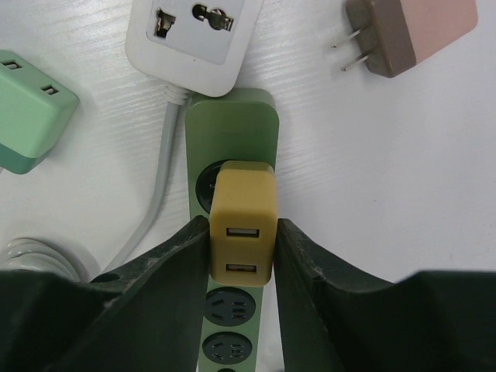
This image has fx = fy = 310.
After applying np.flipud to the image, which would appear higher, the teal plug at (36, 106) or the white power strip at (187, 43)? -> the teal plug
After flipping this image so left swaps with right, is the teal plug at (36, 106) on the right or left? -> right
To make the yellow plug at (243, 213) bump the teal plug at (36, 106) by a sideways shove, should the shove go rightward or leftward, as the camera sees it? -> leftward
